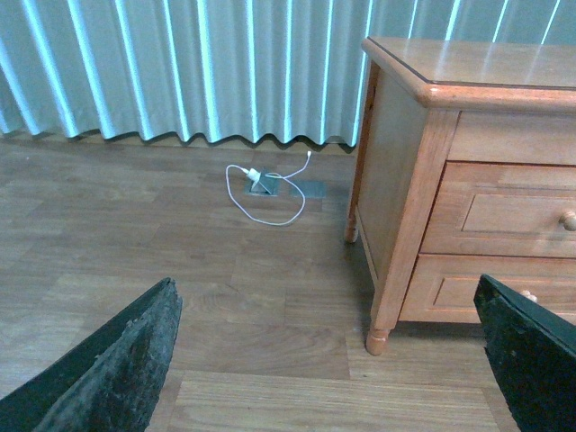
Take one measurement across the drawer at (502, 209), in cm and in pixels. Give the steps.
Actual size ~ 18.8 cm
Edge pixels: (433, 207), (568, 212)
Apparent size = sqrt((568 - 433)**2 + (212 - 207)**2) = 135 px
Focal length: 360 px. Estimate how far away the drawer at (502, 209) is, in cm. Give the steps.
Distance from the camera = focal length * actual size / apparent size = 360 * 18.8 / 135 = 50.1 cm
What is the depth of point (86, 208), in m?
1.10
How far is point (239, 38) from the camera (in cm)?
127.7
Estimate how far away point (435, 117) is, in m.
0.41
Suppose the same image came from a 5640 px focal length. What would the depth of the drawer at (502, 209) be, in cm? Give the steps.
Distance from the camera = focal length * actual size / apparent size = 5640 * 18.8 / 135 = 785.4 cm
